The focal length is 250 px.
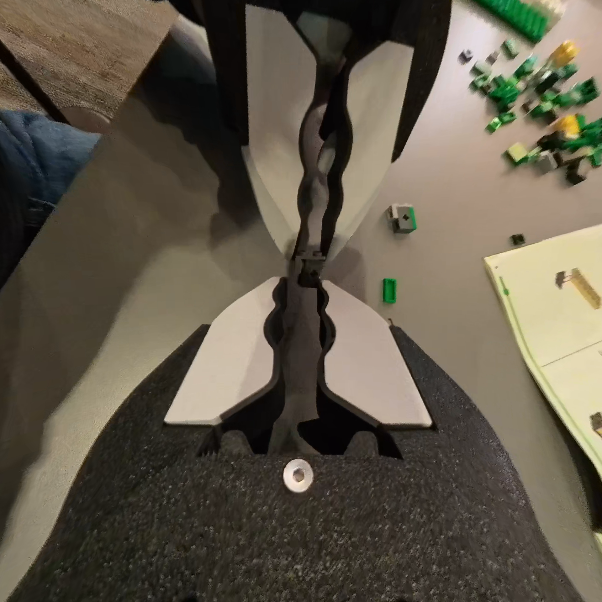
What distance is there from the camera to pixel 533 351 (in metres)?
0.178

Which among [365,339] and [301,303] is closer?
[365,339]

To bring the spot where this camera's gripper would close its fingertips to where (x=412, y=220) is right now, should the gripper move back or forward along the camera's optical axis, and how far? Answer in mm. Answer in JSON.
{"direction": "forward", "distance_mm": 27}

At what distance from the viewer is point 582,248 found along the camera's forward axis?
0.205 metres

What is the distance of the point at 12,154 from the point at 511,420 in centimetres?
40.6

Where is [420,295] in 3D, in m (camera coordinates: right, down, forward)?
(0.081, -0.004, 0.171)

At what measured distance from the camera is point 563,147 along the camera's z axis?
0.214 metres

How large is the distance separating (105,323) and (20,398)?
0.157 ft

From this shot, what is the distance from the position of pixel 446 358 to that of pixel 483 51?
27.4 centimetres

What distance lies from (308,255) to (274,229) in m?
0.022

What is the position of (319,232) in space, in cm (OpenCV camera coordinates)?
(1.2, -4.5, 16.5)

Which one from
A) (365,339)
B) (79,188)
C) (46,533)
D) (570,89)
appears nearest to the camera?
(365,339)

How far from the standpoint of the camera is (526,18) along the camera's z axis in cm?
23.2

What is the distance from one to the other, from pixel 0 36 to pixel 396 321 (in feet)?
4.712

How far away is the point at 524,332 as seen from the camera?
180 millimetres

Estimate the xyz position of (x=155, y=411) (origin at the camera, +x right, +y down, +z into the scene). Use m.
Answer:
(-0.037, 0.028, 0.065)

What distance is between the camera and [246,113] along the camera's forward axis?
0.097 meters

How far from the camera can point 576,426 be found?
6.37 inches

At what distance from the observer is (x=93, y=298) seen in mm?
133

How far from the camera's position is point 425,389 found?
7.1cm

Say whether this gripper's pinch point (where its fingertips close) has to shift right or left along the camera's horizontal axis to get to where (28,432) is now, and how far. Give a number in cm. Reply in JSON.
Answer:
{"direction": "left", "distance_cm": 12.8}

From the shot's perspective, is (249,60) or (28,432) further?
(28,432)

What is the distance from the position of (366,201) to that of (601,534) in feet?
0.833

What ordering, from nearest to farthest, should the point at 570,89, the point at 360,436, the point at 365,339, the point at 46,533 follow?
1. the point at 360,436
2. the point at 365,339
3. the point at 46,533
4. the point at 570,89

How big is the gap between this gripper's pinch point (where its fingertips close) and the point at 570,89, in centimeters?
32.4

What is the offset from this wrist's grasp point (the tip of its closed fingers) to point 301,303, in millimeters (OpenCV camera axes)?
(0, 11, 11)

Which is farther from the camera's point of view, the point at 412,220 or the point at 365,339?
the point at 412,220
